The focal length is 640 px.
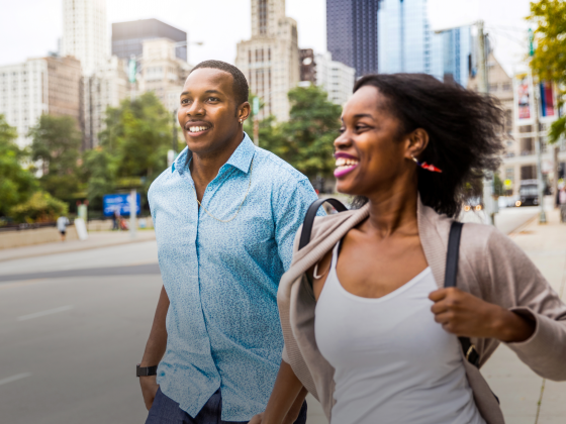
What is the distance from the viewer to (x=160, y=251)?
235cm

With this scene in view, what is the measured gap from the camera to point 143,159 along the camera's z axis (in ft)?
202

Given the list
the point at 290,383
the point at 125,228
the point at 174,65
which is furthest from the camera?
the point at 174,65

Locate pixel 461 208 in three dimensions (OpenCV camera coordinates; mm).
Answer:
(500, -10, 1831)

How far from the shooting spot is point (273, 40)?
8460 millimetres

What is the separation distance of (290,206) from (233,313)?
16.3 inches

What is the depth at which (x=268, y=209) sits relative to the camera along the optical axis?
218cm

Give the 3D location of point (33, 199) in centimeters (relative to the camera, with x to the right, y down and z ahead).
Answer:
(-1805, -92, 4538)

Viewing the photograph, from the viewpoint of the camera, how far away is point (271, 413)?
202cm

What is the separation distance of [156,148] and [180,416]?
203ft

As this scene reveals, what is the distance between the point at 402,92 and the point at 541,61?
16.6 metres

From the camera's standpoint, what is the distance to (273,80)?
24.4 meters

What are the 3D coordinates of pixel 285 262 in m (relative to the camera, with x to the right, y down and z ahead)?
(0.01, 0.17, 2.16)

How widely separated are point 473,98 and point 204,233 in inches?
38.8

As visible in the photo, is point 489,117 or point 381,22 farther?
point 381,22

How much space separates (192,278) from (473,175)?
99 centimetres

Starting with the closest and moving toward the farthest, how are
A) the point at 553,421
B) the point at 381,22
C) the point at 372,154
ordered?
the point at 372,154 → the point at 381,22 → the point at 553,421

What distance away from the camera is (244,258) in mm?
2148

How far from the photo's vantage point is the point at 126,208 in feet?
140

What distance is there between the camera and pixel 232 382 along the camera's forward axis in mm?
2191

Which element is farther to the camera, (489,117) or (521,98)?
(521,98)

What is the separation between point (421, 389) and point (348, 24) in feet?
8.67
